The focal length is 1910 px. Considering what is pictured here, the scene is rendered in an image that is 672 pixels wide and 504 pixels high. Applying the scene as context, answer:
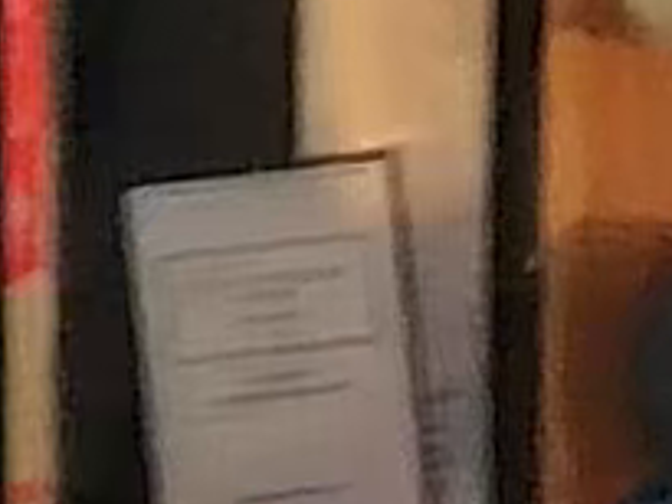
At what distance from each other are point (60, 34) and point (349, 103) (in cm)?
8.0

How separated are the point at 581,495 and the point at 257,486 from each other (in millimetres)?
89

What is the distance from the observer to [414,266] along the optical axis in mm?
521

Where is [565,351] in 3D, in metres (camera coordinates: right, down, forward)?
(0.063, 0.028, 0.525)

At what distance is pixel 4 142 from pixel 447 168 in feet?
0.393

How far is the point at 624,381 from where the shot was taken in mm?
526

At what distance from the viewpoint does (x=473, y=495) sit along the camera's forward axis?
0.521m

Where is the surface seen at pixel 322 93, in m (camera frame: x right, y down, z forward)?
(-0.004, -0.044, 0.527)

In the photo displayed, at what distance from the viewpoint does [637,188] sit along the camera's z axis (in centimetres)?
53.4

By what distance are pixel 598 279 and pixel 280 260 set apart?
0.088 meters

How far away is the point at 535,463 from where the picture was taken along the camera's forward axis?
0.523 metres

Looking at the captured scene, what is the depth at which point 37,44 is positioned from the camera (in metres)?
0.522

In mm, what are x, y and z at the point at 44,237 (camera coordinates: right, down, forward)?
(-78, -4, 520)

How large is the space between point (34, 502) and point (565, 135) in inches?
6.94

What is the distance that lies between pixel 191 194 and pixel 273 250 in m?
0.027

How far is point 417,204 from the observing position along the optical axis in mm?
522

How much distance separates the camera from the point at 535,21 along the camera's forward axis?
1.734ft

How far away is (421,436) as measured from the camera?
521mm
